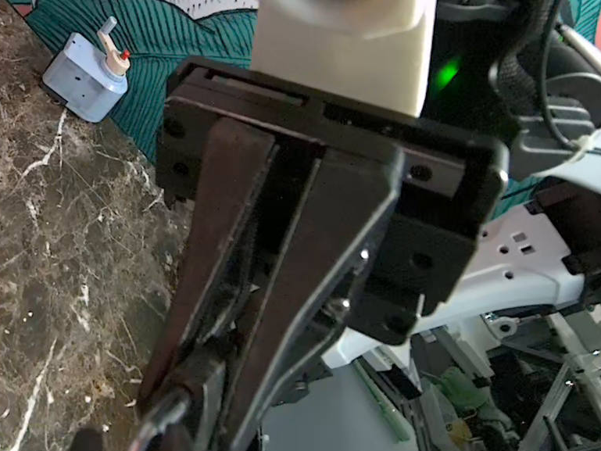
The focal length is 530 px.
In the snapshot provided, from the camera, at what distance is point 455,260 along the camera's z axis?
0.18 metres

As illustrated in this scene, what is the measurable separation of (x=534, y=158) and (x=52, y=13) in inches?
24.09

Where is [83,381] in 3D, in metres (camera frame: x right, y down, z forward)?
(-0.183, 0.126, 0.434)

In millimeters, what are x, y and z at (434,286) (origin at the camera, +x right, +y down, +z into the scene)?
(38, 16, 189)

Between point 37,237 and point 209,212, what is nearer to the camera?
point 209,212

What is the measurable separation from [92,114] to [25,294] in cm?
24.6

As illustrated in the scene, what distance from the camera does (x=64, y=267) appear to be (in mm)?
466

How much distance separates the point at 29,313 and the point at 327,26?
38.4 centimetres

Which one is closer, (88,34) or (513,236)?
(513,236)

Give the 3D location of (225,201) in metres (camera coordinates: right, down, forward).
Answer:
(-0.021, -0.006, 0.147)

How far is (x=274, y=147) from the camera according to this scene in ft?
0.51

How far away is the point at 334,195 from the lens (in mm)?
149

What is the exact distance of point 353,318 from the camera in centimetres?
19.7

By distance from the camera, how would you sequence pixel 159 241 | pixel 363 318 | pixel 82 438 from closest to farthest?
pixel 82 438, pixel 363 318, pixel 159 241

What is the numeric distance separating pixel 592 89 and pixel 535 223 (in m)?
0.19

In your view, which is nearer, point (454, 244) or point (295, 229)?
point (295, 229)

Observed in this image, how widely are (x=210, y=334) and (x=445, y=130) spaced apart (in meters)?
0.09

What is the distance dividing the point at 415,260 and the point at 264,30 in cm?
8.1

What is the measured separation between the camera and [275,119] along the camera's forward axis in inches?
6.26

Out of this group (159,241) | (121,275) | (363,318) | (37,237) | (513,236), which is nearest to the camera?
(363,318)

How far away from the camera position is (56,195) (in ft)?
1.63

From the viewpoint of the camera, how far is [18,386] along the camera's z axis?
37.5cm

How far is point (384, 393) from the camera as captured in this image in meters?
1.01
